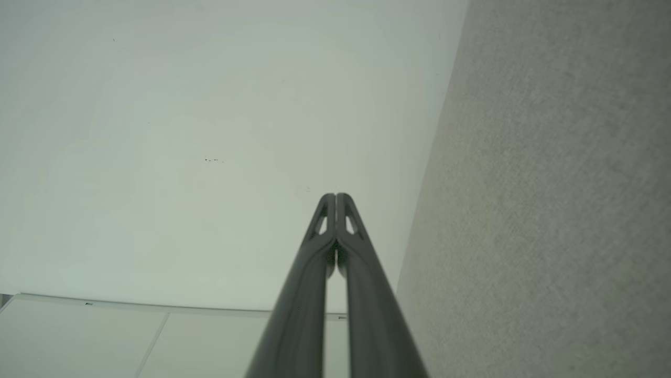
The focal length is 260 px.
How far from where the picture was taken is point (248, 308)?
0.990 meters

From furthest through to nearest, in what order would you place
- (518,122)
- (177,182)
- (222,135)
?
(177,182), (222,135), (518,122)

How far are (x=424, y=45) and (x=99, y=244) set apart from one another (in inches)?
45.73

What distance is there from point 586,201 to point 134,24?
0.738m

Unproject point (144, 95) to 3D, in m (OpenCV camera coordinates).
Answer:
(-0.445, -0.212, 0.587)

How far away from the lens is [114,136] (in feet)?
2.149

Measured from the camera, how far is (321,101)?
1.885 feet

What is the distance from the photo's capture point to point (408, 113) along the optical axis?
57.5 centimetres

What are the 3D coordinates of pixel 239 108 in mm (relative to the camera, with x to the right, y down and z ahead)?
(-221, -181, 595)

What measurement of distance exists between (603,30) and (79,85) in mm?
887

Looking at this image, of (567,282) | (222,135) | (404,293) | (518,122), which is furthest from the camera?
(222,135)

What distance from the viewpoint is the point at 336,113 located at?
58.9cm

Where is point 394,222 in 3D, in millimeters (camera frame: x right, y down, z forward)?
(181, 108, 763)

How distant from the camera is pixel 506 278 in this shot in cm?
21.0

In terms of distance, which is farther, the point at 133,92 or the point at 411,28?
the point at 133,92

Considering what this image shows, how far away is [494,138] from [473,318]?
0.598ft

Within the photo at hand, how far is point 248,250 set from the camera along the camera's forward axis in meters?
0.896

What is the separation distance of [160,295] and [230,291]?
0.292 metres

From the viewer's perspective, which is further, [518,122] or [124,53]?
[124,53]

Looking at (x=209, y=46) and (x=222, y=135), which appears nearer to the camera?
(x=209, y=46)

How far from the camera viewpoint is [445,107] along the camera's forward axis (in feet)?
1.182

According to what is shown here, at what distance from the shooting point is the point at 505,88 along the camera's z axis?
0.218 m

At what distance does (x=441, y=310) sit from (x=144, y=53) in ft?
2.416
